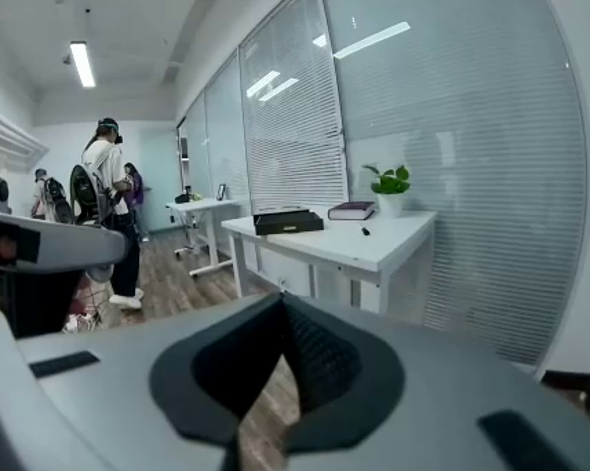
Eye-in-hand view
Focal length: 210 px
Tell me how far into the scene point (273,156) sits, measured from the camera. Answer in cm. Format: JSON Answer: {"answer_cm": 153.3}
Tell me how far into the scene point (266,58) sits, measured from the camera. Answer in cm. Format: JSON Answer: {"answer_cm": 130.1}
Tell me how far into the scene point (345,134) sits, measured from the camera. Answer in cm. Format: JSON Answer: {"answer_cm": 103.4}
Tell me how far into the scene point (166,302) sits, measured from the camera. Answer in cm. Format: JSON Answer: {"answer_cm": 164.8}
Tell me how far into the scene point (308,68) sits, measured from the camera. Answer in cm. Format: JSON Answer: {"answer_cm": 106.2}
